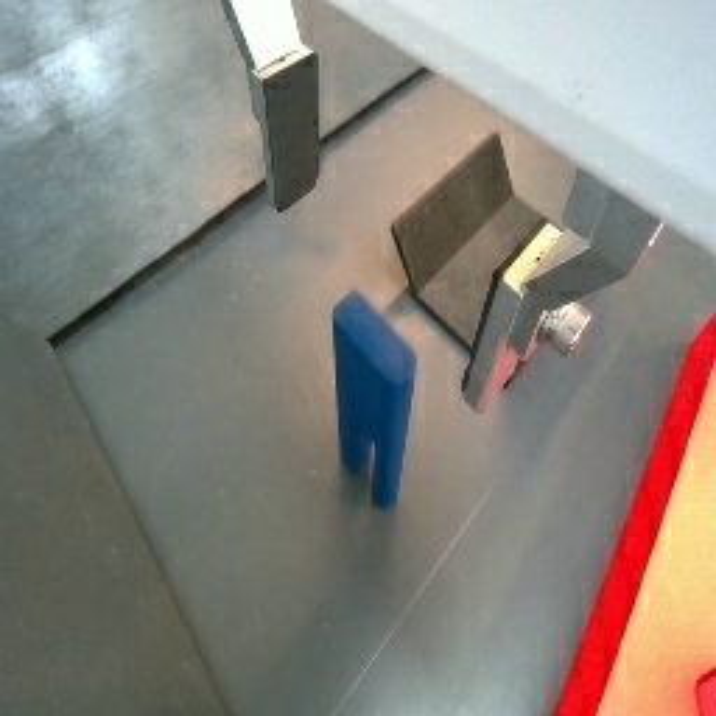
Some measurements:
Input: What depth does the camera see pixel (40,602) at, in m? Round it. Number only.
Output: 0.18
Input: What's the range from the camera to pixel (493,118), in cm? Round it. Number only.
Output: 41
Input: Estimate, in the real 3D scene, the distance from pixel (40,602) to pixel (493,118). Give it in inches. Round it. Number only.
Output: 17
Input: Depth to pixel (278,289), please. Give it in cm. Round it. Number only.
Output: 32
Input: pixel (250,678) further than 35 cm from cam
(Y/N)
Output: N
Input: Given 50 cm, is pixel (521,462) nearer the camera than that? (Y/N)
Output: Y
